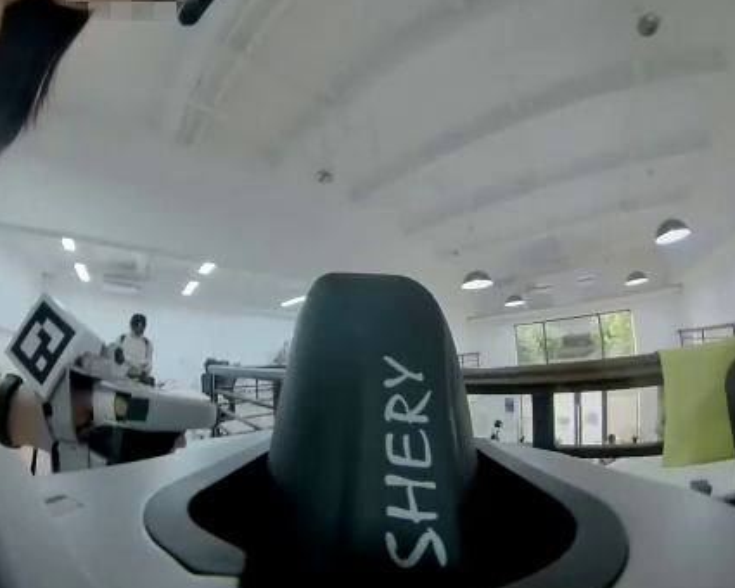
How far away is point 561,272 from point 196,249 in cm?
589.7

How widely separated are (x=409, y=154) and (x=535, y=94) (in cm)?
158.5

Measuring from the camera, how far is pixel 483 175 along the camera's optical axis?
3.23 metres

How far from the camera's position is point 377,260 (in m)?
4.28

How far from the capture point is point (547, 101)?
6.794 feet

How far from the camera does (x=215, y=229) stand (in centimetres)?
264.4

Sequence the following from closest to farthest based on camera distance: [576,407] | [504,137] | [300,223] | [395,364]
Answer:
[395,364] → [504,137] → [300,223] → [576,407]

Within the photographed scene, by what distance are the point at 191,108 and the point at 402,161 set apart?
7.871ft

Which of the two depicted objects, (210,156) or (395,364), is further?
(210,156)

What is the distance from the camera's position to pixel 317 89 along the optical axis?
213.1cm

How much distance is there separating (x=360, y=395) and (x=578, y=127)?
147.46 inches

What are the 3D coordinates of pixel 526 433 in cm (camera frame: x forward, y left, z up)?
(477.7, -356.2, -309.5)

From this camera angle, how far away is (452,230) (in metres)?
4.33

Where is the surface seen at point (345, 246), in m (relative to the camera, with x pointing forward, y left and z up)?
(3.846, 0.335, 0.707)

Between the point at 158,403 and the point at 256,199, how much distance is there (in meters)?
3.29

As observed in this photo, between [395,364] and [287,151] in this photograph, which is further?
[287,151]

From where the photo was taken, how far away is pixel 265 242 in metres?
3.04

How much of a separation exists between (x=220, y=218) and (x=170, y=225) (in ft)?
1.78

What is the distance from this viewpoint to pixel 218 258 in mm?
2661

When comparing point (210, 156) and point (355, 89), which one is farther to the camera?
point (210, 156)

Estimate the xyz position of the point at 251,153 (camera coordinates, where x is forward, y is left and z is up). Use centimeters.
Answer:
(278.7, 136.7, 166.8)

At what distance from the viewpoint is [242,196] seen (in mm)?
2856

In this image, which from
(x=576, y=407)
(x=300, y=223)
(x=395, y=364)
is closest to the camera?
(x=395, y=364)
